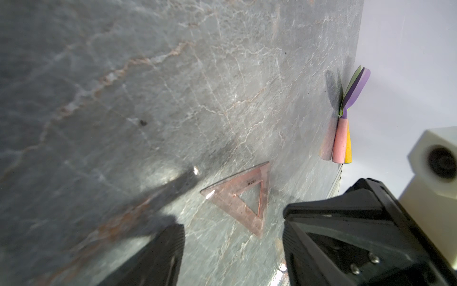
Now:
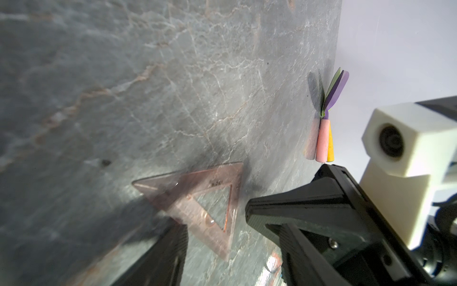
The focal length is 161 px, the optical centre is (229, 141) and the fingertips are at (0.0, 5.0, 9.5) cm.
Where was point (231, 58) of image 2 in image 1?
[251, 44]
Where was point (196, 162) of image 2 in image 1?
[216, 138]
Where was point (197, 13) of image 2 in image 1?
[223, 0]
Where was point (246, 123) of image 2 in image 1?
[263, 109]
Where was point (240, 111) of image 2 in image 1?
[257, 97]
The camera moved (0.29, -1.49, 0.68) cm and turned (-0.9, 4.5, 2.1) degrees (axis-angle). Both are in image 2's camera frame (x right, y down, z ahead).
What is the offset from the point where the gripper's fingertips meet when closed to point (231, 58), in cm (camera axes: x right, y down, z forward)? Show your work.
In image 1: (251, 44)
Lens distortion: small
Without the rotation = (251, 44) rotated by (0.9, -4.5, -2.1) degrees = (235, 41)
Disparity in y = 41 - 58 = -17 px
Pixels from centre = 41 - 141 = -100 px
Depth = (focal length * move down - pixels from centre * move ahead) / disparity = (161 * (-1.49) - (-100) * 0.68) / (-17) = (-239.89 - (-68)) / (-17) = -171.89 / (-17) = 10.1 cm
Right of the camera: about 0.1 cm
Down from the camera: about -4.9 cm
From the fingertips = (right, down, depth) - fingertips = (0.1, -4.9, 10.1) - (0.0, 5.0, 9.5) = (0.1, -9.9, 0.6) cm
If I closed now, would that point be between the fingertips? no
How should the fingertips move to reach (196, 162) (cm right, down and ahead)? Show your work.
In image 1: (216, 138)
Lens distortion: small
Without the rotation = (216, 138) rotated by (0.9, -4.5, -2.1) degrees = (203, 136)
Disparity in y = 136 - 162 = -26 px
Pixels from centre = 136 - 141 = -5 px
Depth = (focal length * move down - pixels from centre * move ahead) / disparity = (161 * (-1.49) - (-5) * 0.68) / (-26) = (-239.89 - (-3.4)) / (-26) = -236.49 / (-26) = 9.1 cm
Right of the camera = (x - centre x) * depth / focal length = (196 - 229) * 9.1 / 161 = -1.9 cm
Down from the camera = (y - centre y) * depth / focal length = (162 - 141) * 9.1 / 161 = 1.2 cm
From the fingertips = (right, down, depth) - fingertips = (-1.9, 1.2, 9.1) - (0.0, 5.0, 9.5) = (-1.9, -3.8, -0.4) cm
If I closed now, would that point be between the fingertips? no
